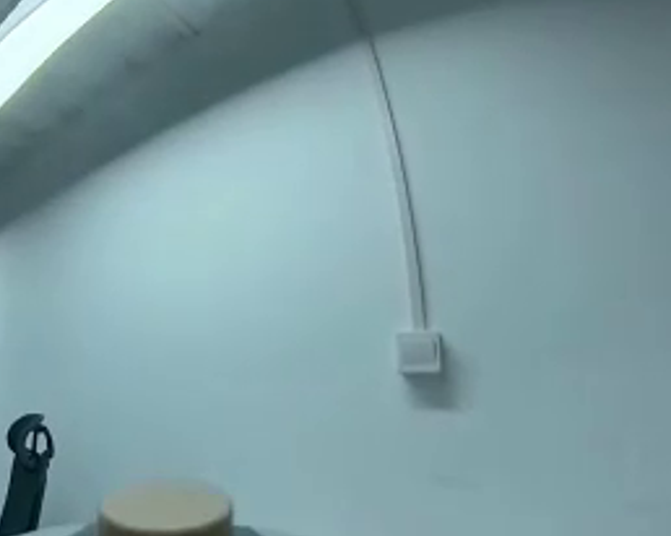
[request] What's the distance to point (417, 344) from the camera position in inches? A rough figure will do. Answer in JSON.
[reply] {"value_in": 34}
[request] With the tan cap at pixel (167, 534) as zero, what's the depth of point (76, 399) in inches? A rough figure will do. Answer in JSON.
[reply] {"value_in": 45}
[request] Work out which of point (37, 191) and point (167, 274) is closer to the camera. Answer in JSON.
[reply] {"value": "point (167, 274)"}
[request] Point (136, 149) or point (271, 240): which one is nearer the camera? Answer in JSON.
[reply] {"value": "point (271, 240)"}
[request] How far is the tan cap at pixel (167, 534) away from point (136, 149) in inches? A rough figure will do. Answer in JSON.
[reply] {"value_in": 63}
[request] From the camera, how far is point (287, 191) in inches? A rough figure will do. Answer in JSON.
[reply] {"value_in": 44}
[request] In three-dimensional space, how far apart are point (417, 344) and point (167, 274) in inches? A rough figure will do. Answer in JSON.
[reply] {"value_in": 31}
